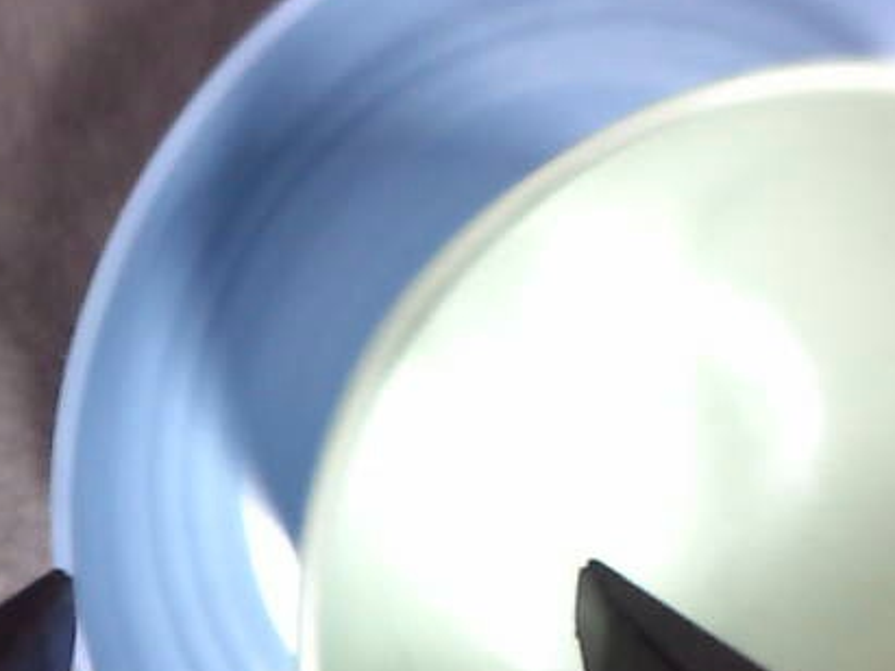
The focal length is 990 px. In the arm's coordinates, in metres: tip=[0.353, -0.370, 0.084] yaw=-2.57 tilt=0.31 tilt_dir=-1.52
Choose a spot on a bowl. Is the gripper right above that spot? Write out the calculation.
Bowl: pixel (708, 486)
Where the gripper would land: (328, 576)
Offset right in the image ≈ 0.082 m
Offset up in the image ≈ -0.003 m
Image right, in the arm's axes = (cos(yaw), sin(yaw)) = (cos(-2.57), sin(-2.57)) = (-0.841, -0.541)
Image up, in the arm's axes = (-sin(yaw), cos(yaw)) = (0.541, -0.841)
Move = offset right × image right + offset up × image up = 0.082 × (-0.841, -0.541) + (-0.003) × (0.541, -0.841) = (-0.071, -0.042) m
Target = tip + move = (0.353, -0.370) + (-0.071, -0.042) = (0.282, -0.412) m
Distance to move = √((-0.071)² + (-0.042)²) = 0.082 m
Lined up (within 0.02 m)? 0.082 ≥ 0.02, so no
